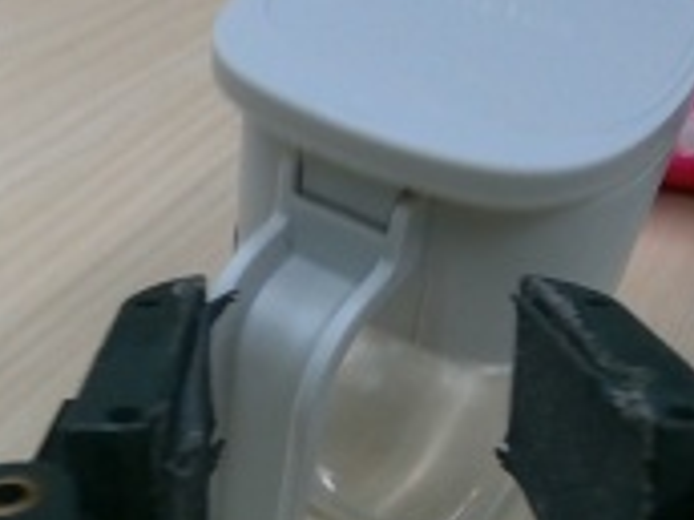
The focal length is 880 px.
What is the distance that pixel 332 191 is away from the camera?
0.134m

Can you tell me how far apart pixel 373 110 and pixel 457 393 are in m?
0.126

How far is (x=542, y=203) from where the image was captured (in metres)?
0.126

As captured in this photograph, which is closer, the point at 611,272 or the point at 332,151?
the point at 332,151

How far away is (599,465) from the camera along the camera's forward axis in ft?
0.265

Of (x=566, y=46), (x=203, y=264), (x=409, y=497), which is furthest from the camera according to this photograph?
(x=203, y=264)

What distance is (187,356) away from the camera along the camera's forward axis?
0.087 m

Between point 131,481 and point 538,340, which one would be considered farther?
point 538,340

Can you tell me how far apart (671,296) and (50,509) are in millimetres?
247

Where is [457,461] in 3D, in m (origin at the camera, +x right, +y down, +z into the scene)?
(0.028, 0.051, 0.222)

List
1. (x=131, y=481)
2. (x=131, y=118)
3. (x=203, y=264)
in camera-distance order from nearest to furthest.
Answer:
(x=131, y=481), (x=203, y=264), (x=131, y=118)

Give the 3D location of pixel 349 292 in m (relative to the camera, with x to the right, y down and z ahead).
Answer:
(0.000, 0.005, 0.132)

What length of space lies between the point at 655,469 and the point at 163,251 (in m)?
0.216

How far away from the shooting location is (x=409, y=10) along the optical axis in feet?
0.505

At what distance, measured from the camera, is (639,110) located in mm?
137

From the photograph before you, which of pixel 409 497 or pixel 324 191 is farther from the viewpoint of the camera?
pixel 409 497

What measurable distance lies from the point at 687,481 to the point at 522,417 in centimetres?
3.0

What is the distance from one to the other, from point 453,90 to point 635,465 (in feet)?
0.247

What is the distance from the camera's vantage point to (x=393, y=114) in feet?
0.421

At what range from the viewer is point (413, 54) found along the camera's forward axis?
0.468 ft

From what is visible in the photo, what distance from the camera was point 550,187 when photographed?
125 mm

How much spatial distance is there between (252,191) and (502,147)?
0.139 feet

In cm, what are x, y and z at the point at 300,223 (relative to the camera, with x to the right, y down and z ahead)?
(-0.7, -0.6, 13.6)
